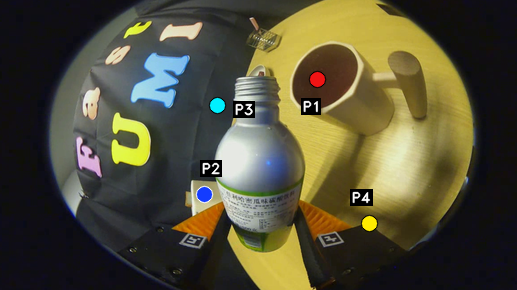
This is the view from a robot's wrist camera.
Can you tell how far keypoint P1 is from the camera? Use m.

0.135

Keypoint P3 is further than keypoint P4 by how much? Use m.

0.575

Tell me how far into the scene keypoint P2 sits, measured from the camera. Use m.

0.427

